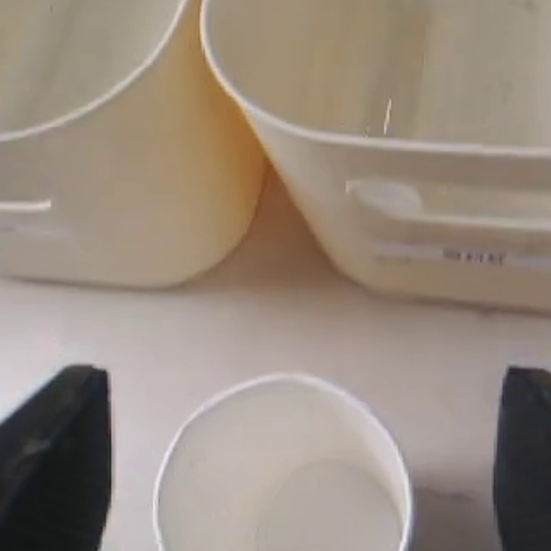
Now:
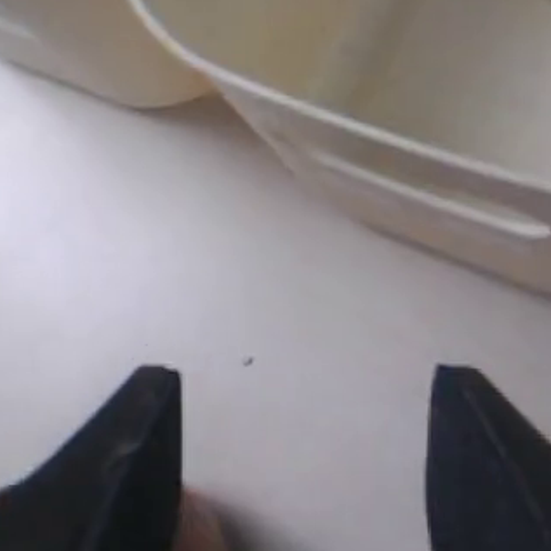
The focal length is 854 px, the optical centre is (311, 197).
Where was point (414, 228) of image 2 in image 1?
[28, 266]
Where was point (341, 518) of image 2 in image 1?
hidden
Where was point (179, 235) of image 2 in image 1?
out of view
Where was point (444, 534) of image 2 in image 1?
on the gripper
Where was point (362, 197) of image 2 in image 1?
out of view
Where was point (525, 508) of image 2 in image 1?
on the gripper
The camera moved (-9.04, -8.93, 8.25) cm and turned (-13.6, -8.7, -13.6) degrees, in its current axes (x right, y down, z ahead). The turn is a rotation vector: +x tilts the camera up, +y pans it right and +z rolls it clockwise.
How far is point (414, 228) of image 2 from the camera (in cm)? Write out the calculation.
In image 1: (28, 266)
Lens distortion: small
Without the rotation = (28, 266) rotated by (13.6, 8.7, 13.6) degrees = (178, 12)
Shift in x = 178 - 414 = -236 px
Pixels from centre = 178 - 311 = -133 px
Depth = (focal length * move right - pixels from centre * move ahead) / shift = (854 * (-9.04) - (-133) * 8.25) / (-236) = (-7720.16 - (-1097.25)) / (-236) = -6622.91 / (-236) = 28.1 cm
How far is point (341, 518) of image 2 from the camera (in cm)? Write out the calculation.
In image 1: hidden, so can't triangulate
Depth by eye ≈ 28.9 cm
